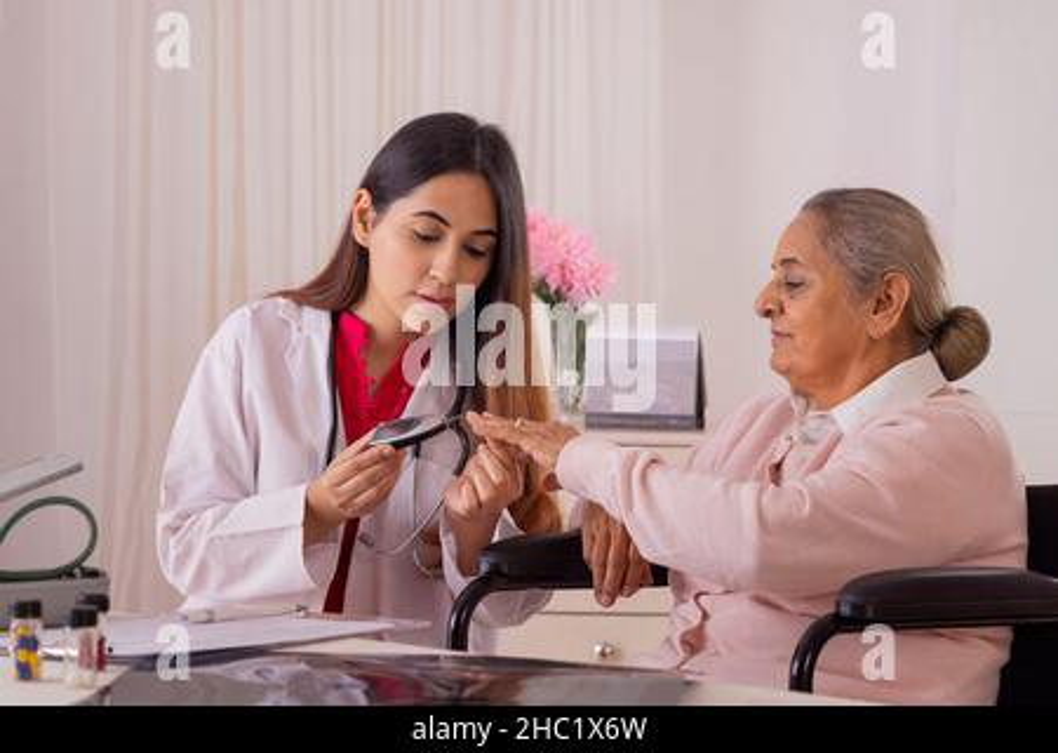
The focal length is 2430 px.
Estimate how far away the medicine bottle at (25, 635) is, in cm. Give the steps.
Edge pixels: (26, 600), (24, 681)
Real span ≈ 6.4 cm
Apparent span = sqrt((26 - 24)^2 + (681 - 600)^2) = 81 px
Distance = focal length * real span / apparent span = 2430 * 6.4 / 81 = 192.0 cm
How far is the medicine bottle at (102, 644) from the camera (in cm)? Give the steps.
Edge pixels: (98, 591), (98, 671)
Real span ≈ 6.3 cm
Apparent span = 671 - 591 = 80 px
Distance = focal length * real span / apparent span = 2430 * 6.3 / 80 = 191.4 cm
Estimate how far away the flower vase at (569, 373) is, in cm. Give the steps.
Edge pixels: (568, 303), (568, 424)
Real span ≈ 17.6 cm
Apparent span = 424 - 303 = 121 px
Distance = focal length * real span / apparent span = 2430 * 17.6 / 121 = 353.5 cm
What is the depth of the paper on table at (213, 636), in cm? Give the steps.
Edge pixels: (45, 639), (419, 634)
Real span ≈ 31.5 cm
Apparent span = sqrt((419 - 45)^2 + (639 - 634)^2) = 374 px
Distance = focal length * real span / apparent span = 2430 * 31.5 / 374 = 204.7 cm
